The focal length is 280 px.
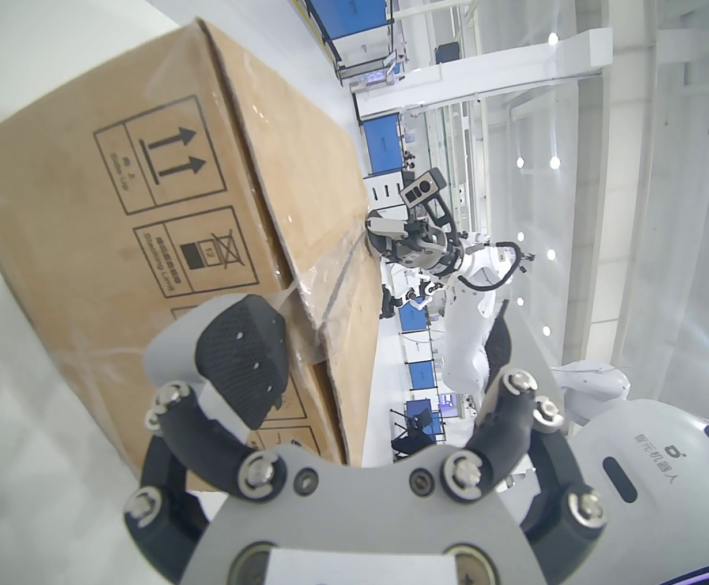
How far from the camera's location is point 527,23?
413.9 cm

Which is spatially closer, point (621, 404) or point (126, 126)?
point (126, 126)

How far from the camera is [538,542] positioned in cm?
5.2

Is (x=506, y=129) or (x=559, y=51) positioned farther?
(x=506, y=129)

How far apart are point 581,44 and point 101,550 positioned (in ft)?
19.64

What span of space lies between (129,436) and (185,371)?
135 mm

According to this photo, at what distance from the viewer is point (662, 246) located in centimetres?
376.3

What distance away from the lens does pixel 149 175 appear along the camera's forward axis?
10.2 centimetres

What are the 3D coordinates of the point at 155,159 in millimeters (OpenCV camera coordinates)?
(-73, -48, 99)

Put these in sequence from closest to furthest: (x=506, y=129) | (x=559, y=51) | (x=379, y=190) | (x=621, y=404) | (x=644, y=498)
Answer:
(x=644, y=498) < (x=621, y=404) < (x=379, y=190) < (x=559, y=51) < (x=506, y=129)

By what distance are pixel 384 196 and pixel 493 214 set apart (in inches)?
174.95

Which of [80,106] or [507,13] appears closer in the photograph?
[80,106]

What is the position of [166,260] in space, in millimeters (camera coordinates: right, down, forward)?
(-78, -13, 115)

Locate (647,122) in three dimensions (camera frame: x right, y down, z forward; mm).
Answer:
(4325, -2520, 3438)

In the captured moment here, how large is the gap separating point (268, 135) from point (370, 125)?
6573mm

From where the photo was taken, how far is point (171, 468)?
7.2 cm

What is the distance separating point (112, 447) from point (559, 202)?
6495mm

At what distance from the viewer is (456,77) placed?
4543 millimetres

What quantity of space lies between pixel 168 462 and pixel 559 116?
21.251ft

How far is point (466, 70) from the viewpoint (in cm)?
444.2

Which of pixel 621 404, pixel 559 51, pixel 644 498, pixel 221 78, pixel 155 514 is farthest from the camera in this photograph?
pixel 559 51

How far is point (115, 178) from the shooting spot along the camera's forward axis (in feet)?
0.33

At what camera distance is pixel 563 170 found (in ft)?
15.24
